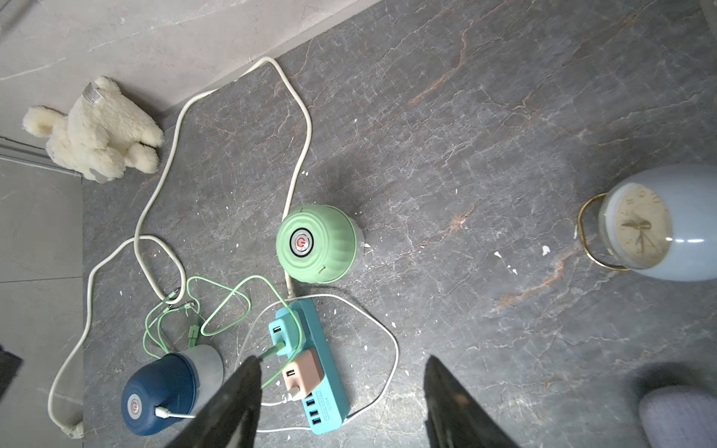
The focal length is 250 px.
### Q: how far are the fingertips from the mint green grinder in centimetres? Just the number.
16.8

### to reach the power strip the gripper should move how much each direction in its frame
In centimetres, please. Just the number. Count right and up and forward as positive.
[-2.8, -25.1, +13.1]

